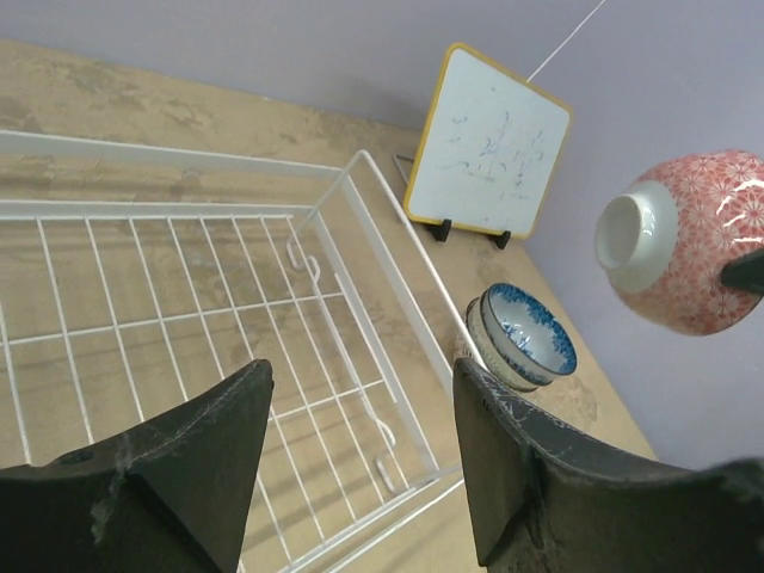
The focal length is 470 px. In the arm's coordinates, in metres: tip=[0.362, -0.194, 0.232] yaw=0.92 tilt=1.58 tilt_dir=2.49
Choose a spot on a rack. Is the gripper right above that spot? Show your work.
Rack: at (357, 460)
Where the gripper would land: (173, 532)
Error right in the image ≈ 0.127 m
Error up in the image ≈ 0.074 m
Image right, in the arm's axes = (cos(yaw), sin(yaw)) = (cos(0.92), sin(0.92)) = (0.606, 0.796)
Image up, in the arm's axes = (-sin(yaw), cos(yaw)) = (-0.796, 0.606)
Move = error right × image right + error up × image up = 0.127 × (0.606, 0.796) + 0.074 × (-0.796, 0.606) = (0.018, 0.146) m
New position = tip + move = (0.362, -0.194) + (0.018, 0.146) = (0.380, -0.048) m
Distance to move = √(0.018² + 0.146²) = 0.147 m
Lined up (within 0.02 m)? 0.147 ≥ 0.02, so no
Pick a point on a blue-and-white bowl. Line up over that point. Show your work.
Blue-and-white bowl: at (527, 336)
Where the gripper would land: (173, 532)
Error right in the image ≈ 0.308 m
Error up in the image ≈ 0.239 m
Image right, in the arm's axes = (cos(yaw), sin(yaw)) = (cos(0.92), sin(0.92)) = (0.606, 0.796)
Image up, in the arm's axes = (-sin(yaw), cos(yaw)) = (-0.796, 0.606)
Move = error right × image right + error up × image up = 0.308 × (0.606, 0.796) + 0.239 × (-0.796, 0.606) = (-0.004, 0.390) m
New position = tip + move = (0.362, -0.194) + (-0.004, 0.390) = (0.358, 0.196) m
Distance to move = √((-0.004)² + 0.390²) = 0.390 m
Lined up already (within 0.02 m)? 0.390 ≥ 0.02, so no
